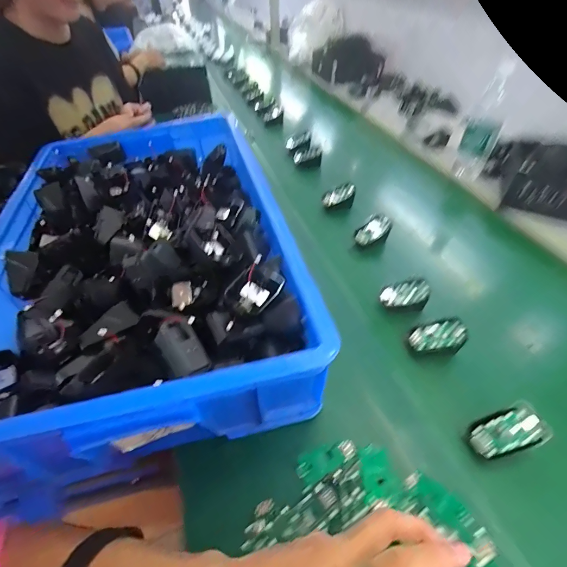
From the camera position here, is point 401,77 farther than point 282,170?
Yes

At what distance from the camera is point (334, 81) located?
1.352 metres

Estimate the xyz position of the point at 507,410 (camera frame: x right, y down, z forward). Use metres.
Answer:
(0.256, 0.146, 0.381)

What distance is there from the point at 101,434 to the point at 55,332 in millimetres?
168

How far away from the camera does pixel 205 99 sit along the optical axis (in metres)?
1.133

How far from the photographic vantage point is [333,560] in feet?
0.670

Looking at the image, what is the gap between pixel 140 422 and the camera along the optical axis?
0.967 ft

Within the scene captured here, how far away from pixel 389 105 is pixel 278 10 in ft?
3.721

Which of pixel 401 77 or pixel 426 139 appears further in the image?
pixel 401 77

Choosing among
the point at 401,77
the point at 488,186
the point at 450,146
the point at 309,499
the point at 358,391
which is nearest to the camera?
the point at 309,499

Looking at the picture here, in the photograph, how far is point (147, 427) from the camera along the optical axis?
303 millimetres

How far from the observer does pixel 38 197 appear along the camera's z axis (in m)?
0.553

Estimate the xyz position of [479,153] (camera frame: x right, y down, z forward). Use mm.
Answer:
(456, -303, 776)

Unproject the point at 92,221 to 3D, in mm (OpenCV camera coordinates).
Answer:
(-311, -101, 542)

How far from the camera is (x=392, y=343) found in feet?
1.654

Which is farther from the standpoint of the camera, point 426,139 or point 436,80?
point 436,80

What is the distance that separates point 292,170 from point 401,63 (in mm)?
834

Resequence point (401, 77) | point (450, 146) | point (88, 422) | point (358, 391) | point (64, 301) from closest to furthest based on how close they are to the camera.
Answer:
1. point (88, 422)
2. point (64, 301)
3. point (358, 391)
4. point (450, 146)
5. point (401, 77)

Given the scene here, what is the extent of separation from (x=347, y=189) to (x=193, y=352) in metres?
0.525

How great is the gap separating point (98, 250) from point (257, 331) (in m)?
0.315

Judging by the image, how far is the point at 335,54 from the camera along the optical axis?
132.8cm

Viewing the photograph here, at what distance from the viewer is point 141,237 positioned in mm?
485

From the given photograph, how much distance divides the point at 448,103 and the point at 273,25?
4.351 feet
